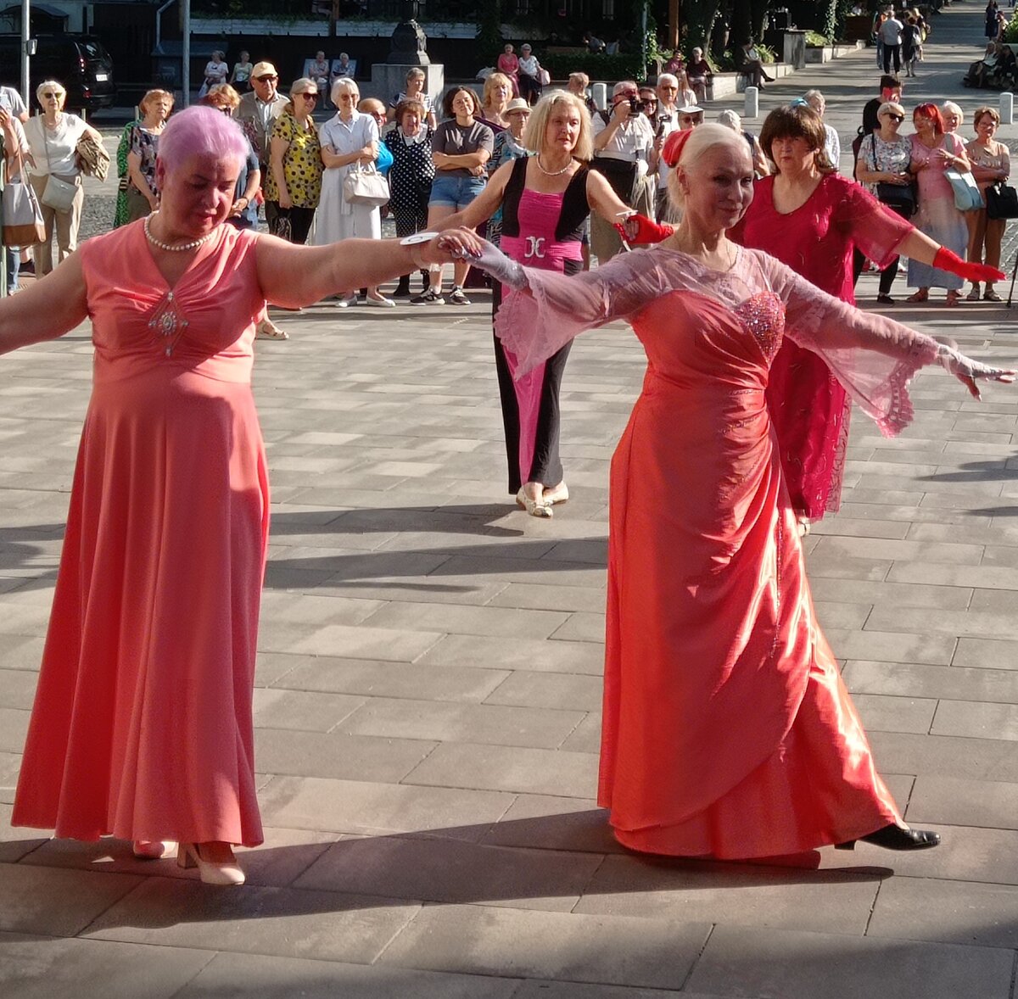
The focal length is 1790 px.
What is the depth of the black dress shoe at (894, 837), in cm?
462.1
